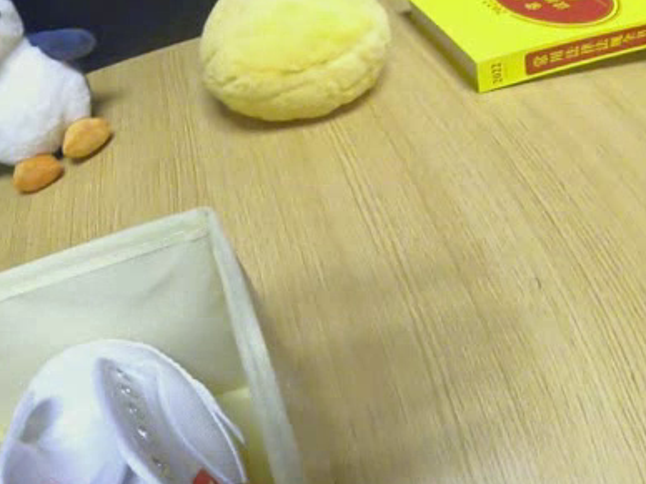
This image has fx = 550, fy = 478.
Say the depth of point (313,458). Tell me briefly. Maybe 28.6 centimetres.
Judging from the image, how far is the yellow book @ (545,19) from point (313,458)? Tell me briefly. Around 46.9 centimetres, point to point.
Which one is closer up, the yellow book @ (545,19) or point (463,454)? Tell me briefly. Point (463,454), by the look of it.
Please identify which of point (15,253) and point (408,316) is nearest the camera. Answer in a sentence. It looks like point (408,316) is nearer.
Looking at this photo, what's the depth of point (467,123)? Tell me briefly. Close to 43.7 centimetres.
What's the camera depth reading for point (253,12)? Tell me briefly. About 39.2 centimetres from the camera.
